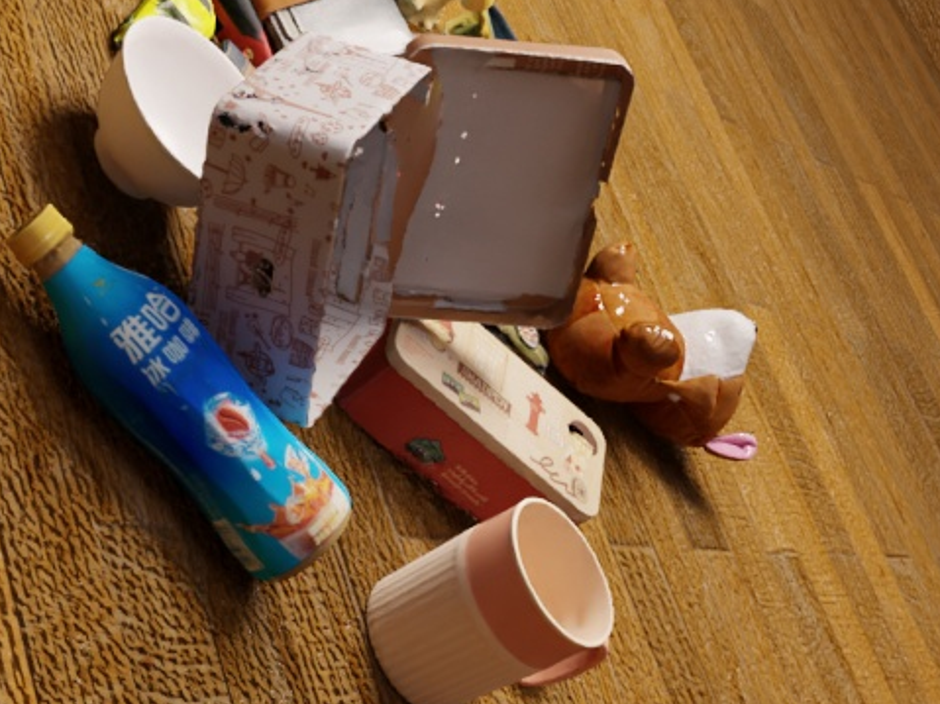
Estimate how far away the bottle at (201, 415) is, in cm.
89.6
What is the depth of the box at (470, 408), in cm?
110.0
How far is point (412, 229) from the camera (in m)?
0.92
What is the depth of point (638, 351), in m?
1.26
